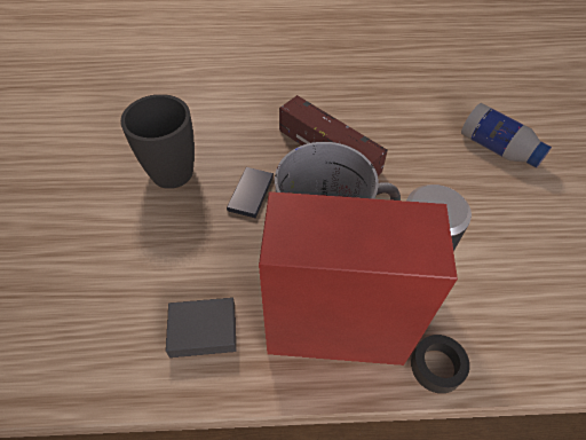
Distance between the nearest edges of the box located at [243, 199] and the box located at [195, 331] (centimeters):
11 cm
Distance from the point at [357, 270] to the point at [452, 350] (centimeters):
19 cm
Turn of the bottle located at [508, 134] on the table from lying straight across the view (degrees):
43 degrees
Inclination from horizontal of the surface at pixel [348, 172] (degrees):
88 degrees
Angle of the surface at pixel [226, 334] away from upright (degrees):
90 degrees
